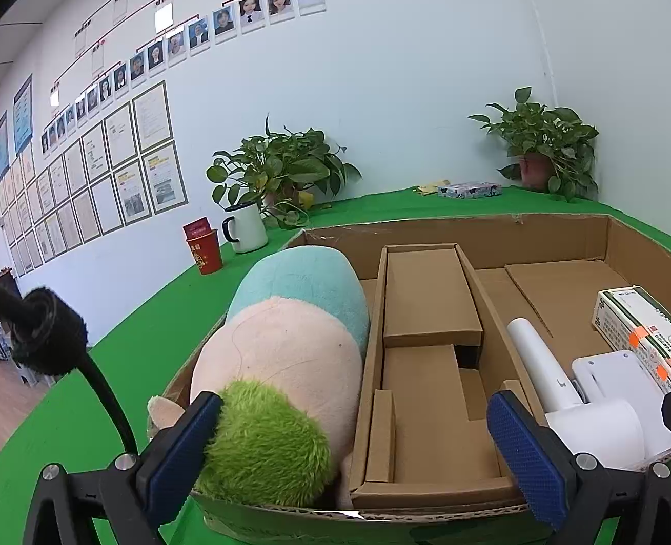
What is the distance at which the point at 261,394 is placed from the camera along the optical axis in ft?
0.34

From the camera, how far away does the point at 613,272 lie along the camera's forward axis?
31.1cm

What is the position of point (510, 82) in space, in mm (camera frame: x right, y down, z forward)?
(680, -787, 958)

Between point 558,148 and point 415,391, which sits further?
point 558,148

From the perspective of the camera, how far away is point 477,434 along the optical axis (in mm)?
125

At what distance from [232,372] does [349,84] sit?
1.25 meters

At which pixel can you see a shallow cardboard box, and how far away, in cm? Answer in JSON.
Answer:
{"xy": [458, 234], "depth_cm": 38.6}

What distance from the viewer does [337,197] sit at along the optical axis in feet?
4.08

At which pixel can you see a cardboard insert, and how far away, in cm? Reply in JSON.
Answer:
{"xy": [427, 347], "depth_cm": 19.9}

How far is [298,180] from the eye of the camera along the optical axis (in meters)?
0.93

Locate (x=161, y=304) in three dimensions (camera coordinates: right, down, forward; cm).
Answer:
(-33.6, 5.3, 54.1)

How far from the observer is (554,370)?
161 mm

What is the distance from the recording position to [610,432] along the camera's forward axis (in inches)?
3.45

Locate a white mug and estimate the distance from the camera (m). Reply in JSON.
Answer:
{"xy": [247, 226], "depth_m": 0.721}

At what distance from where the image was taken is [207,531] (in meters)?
0.14

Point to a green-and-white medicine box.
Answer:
[663,341]

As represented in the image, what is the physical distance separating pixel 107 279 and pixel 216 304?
166.4 cm

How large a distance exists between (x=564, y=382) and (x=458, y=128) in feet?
3.86

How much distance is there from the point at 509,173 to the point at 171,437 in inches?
51.71

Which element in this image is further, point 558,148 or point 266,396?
point 558,148

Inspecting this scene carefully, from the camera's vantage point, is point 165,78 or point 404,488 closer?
point 404,488

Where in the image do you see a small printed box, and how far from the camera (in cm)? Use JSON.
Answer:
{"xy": [468, 189], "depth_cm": 90.5}

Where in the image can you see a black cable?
[53,336]
